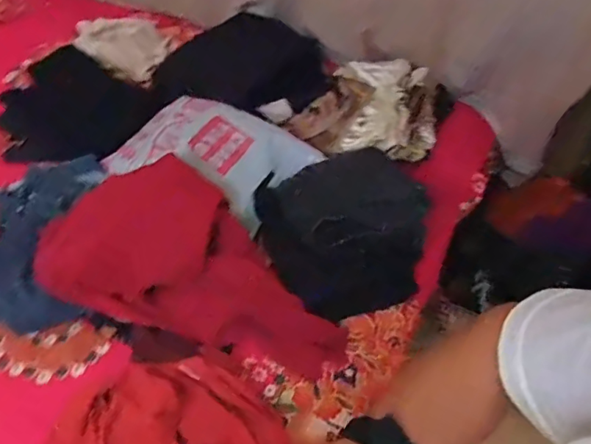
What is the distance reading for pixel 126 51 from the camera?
1306 mm

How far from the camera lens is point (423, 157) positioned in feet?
3.586

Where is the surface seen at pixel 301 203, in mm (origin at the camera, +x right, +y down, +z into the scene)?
(11, -35, 1007)

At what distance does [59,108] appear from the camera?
112.9 cm

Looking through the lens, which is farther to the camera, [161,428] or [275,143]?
[275,143]

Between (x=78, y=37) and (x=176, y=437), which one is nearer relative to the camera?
(x=176, y=437)

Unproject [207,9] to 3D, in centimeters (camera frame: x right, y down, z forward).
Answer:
(-23.9, -57.9, 140.9)

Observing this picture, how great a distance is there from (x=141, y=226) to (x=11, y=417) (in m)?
0.341

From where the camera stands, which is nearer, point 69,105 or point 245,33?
point 69,105

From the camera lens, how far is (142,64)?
1.331 meters

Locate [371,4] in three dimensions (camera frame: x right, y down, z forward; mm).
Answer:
(191, -545, 1298)

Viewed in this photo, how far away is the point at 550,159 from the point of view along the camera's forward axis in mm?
1346

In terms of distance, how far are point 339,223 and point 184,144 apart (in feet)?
1.095

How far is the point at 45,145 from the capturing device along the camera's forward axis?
1.120m

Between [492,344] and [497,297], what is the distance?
43.66 inches

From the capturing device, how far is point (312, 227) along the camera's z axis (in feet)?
3.377

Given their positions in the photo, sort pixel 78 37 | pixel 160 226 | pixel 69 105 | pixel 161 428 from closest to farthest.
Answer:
pixel 161 428 < pixel 160 226 < pixel 69 105 < pixel 78 37

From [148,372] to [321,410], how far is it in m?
0.269

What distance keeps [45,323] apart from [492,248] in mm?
1147

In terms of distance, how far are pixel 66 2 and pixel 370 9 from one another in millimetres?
813

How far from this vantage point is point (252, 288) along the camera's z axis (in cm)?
88.4

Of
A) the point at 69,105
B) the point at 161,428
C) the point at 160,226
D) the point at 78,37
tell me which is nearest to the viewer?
the point at 161,428

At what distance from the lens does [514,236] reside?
146.3cm
